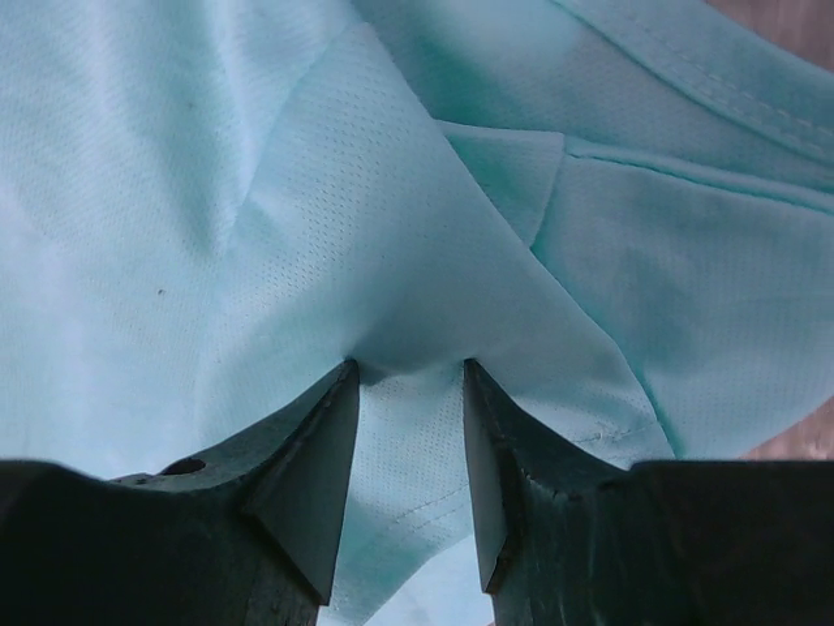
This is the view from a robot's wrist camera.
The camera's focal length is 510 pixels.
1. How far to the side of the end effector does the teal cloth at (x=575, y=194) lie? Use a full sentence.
The horizontal offset in the image from the tool tip to the teal cloth is 39 mm to the right.
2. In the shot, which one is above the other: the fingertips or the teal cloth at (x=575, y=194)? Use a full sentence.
The teal cloth at (x=575, y=194) appears above the fingertips in the shot.
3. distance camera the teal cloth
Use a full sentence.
The teal cloth lies at roughly 119 mm from the camera.
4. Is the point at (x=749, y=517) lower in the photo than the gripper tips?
Yes.
